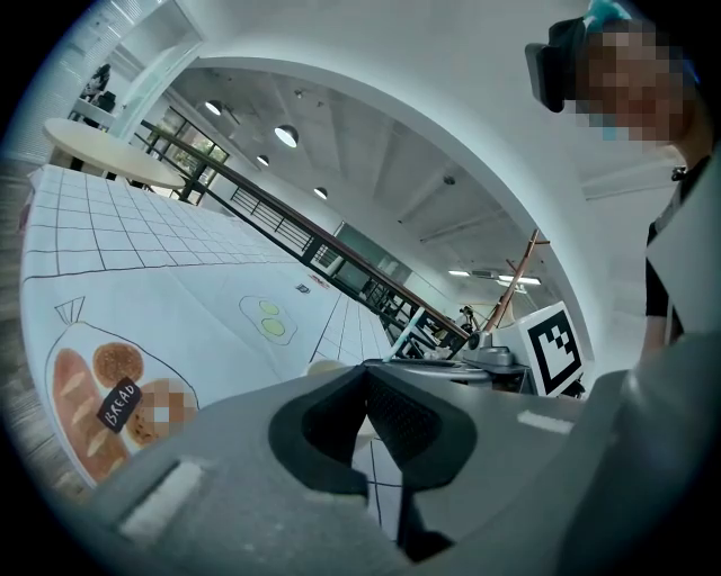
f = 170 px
Operator: camera to the surface at [286, 141] distance pls
Robot: 2.39 metres
Operator: camera to the surface at [272, 341] distance pls
Robot: 0.26 metres
Operator: camera to the surface at [345, 143] distance pls
Robot: 3.80 metres
Operator: camera to the surface at [230, 317] distance pls
Robot: 0.23 metres
